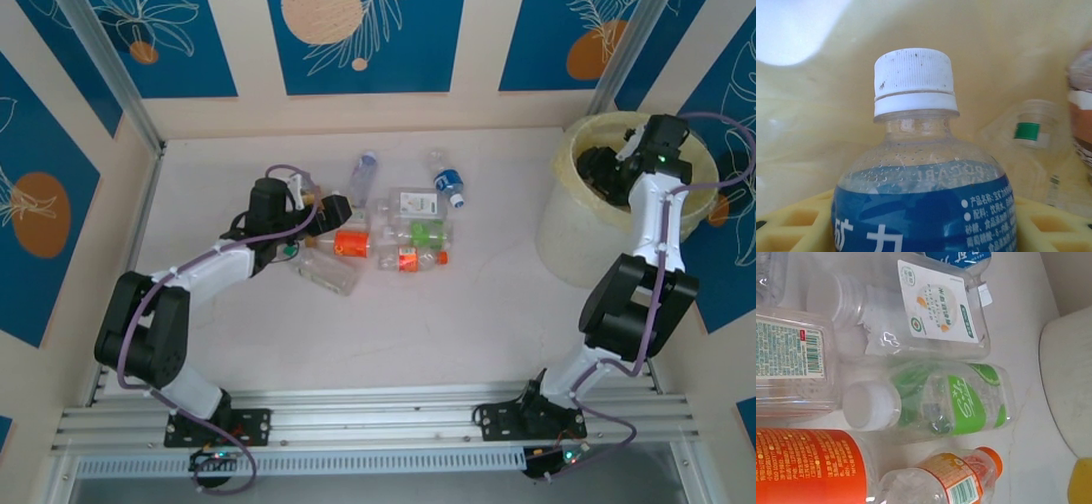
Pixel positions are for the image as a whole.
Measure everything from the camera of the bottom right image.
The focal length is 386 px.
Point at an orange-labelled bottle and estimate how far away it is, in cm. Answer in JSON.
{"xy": [782, 496], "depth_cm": 16.2}
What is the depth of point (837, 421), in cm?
26.6
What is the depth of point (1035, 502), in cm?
41.7
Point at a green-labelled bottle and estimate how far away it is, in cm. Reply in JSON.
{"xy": [948, 400], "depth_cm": 27.1}
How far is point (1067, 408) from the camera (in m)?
0.496
